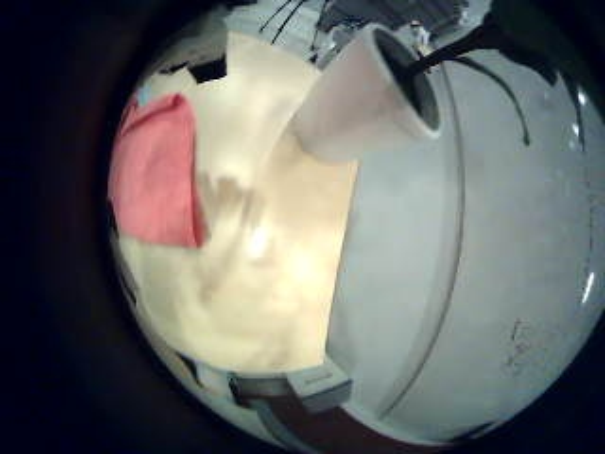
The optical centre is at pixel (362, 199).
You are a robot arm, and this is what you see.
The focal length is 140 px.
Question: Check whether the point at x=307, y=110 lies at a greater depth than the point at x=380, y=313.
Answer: no

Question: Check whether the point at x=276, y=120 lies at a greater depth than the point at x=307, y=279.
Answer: no

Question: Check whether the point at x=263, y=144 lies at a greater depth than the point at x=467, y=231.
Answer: no

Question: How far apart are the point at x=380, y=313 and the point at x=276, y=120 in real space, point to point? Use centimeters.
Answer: about 92.9 cm

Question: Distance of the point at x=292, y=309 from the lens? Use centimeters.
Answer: about 22.3 cm

